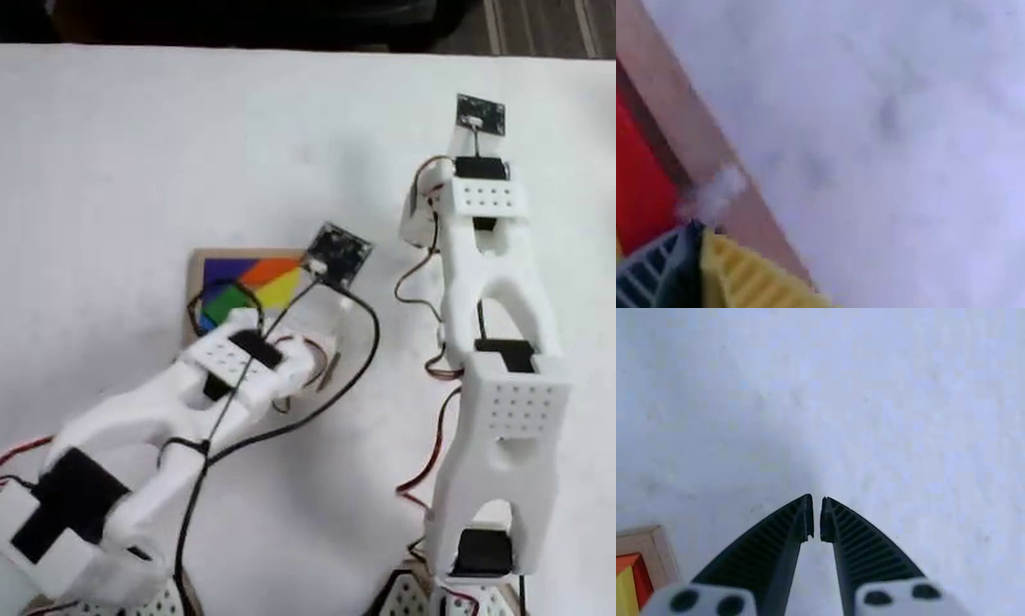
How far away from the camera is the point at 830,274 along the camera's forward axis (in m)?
0.13

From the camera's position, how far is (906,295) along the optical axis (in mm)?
135

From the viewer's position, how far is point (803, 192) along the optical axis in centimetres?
13.3

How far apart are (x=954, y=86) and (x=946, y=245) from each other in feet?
0.10

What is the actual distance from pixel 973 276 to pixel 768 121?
5.1cm

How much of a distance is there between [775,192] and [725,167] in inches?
0.53

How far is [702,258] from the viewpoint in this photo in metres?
0.12

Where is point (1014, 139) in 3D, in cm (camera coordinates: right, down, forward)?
(3.9, -0.3, 14.0)

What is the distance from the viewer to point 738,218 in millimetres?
124

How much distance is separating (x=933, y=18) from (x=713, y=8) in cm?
4.5

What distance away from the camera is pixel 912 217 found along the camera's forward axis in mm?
136

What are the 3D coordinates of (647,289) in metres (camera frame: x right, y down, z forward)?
(-0.028, 0.022, 0.106)

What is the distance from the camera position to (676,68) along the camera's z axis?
12.3cm

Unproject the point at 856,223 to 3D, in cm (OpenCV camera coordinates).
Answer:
(0.7, 1.4, 13.5)

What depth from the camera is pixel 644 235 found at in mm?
120

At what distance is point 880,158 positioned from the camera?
0.14 meters

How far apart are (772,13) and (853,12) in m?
0.02

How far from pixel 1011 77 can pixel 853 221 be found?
44mm
